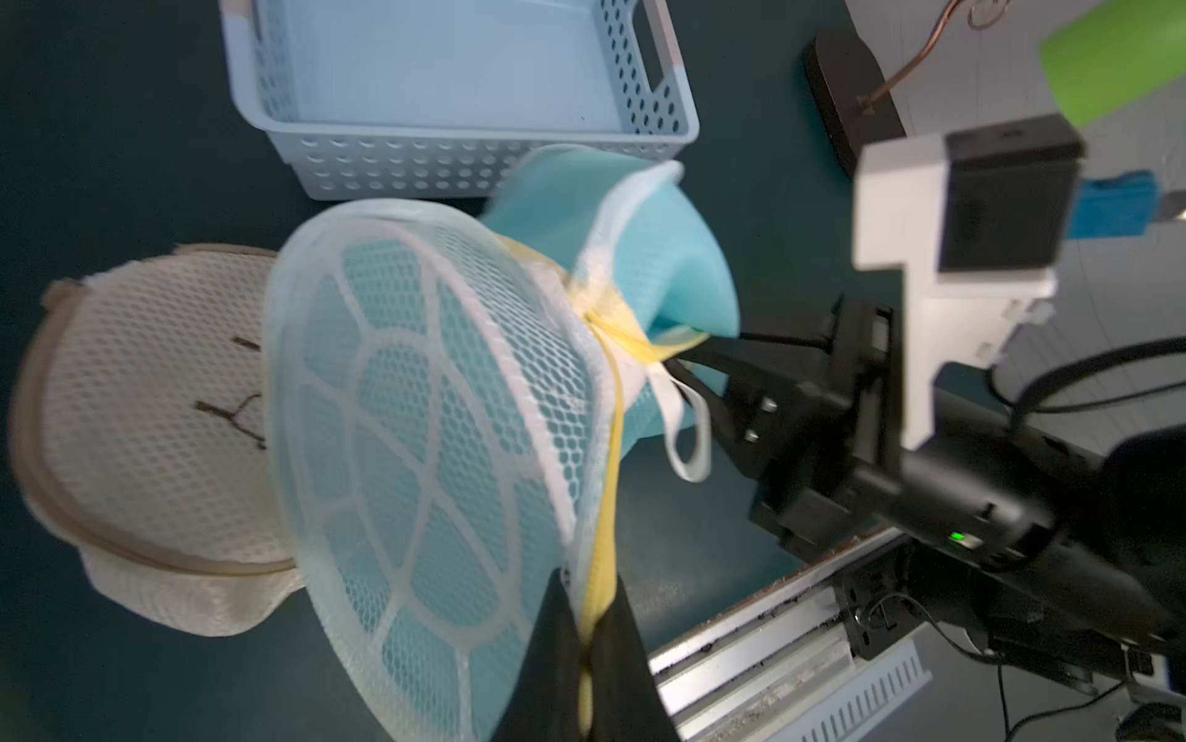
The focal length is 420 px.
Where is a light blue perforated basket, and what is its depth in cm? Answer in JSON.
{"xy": [401, 99], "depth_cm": 32.8}
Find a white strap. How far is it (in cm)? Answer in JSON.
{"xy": [661, 388], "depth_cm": 16.2}
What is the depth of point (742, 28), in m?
0.500
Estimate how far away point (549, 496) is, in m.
0.085
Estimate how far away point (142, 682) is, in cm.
21.9
